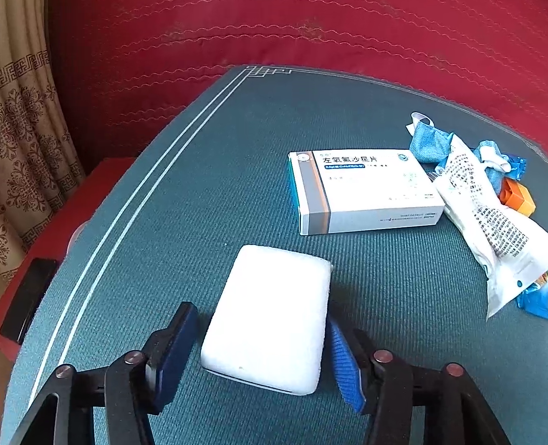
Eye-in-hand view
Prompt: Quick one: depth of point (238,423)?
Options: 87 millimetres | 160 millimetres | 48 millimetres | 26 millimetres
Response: 87 millimetres

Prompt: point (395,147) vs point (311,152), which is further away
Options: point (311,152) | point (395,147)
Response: point (395,147)

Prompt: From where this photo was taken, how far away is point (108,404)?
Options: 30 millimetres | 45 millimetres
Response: 45 millimetres

